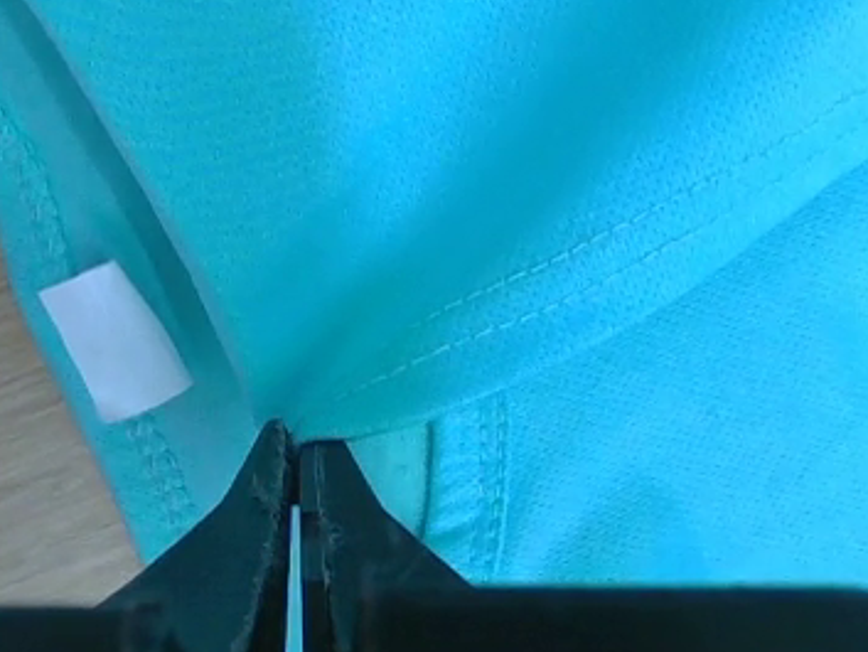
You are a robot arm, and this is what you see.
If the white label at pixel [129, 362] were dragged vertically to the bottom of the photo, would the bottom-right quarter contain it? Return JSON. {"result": "no"}
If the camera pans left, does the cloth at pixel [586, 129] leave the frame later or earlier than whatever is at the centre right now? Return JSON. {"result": "earlier"}
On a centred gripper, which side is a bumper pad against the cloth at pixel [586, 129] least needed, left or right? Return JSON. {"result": "left"}
